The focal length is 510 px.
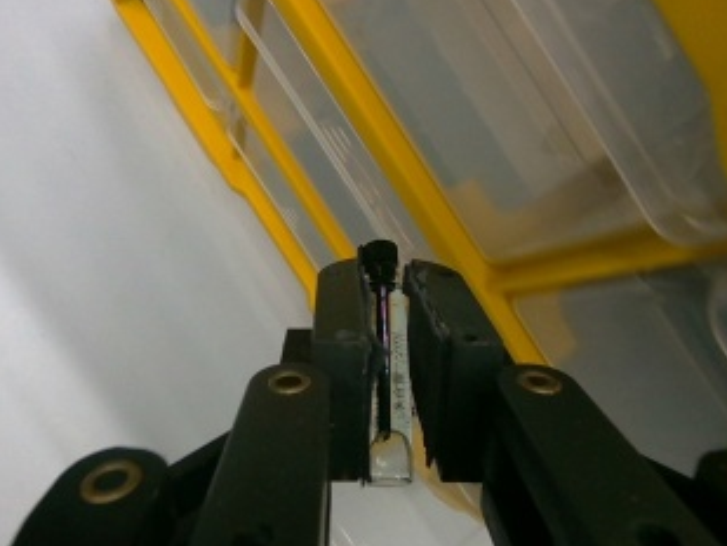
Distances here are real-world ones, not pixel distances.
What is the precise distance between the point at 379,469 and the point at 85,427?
0.940 ft

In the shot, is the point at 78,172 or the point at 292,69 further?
the point at 78,172

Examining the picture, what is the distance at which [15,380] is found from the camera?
11.60 inches

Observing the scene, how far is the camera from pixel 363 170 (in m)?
0.159

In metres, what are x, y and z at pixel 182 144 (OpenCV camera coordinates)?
(-0.122, -0.086, 0.338)

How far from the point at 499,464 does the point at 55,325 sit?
31.1 cm

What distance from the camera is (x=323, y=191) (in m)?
0.223

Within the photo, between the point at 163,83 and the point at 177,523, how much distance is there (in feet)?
1.061

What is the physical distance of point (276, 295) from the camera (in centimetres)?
34.2

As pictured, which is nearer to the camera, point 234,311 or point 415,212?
point 415,212

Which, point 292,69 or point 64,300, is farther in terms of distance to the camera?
point 64,300

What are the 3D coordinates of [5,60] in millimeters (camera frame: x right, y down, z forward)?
(-229, -136, 315)

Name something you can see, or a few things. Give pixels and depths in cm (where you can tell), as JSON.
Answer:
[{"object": "dark cap", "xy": [379, 255], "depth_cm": 9.9}, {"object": "small glass vial", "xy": [389, 443]}]

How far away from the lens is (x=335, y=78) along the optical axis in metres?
0.145

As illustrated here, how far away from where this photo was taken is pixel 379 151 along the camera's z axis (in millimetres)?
148

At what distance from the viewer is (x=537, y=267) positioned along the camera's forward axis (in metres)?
0.139

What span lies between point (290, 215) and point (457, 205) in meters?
0.121

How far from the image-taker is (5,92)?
0.313m
